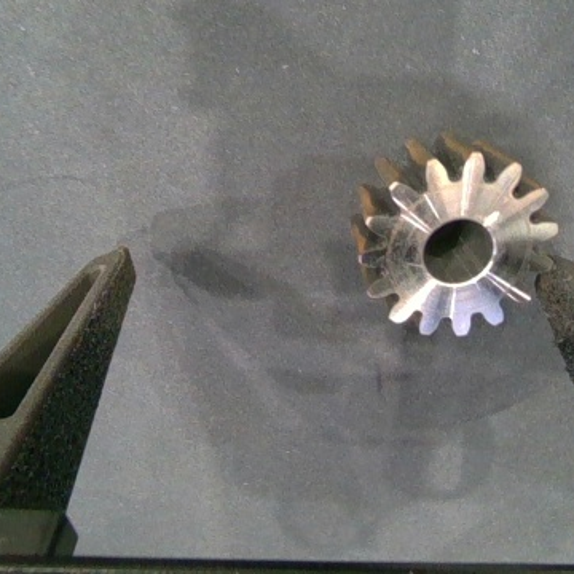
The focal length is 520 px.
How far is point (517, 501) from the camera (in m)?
0.181
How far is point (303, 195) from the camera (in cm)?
13.2
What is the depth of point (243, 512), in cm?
18.4
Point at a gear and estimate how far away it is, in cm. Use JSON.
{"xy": [448, 255], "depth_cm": 11.2}
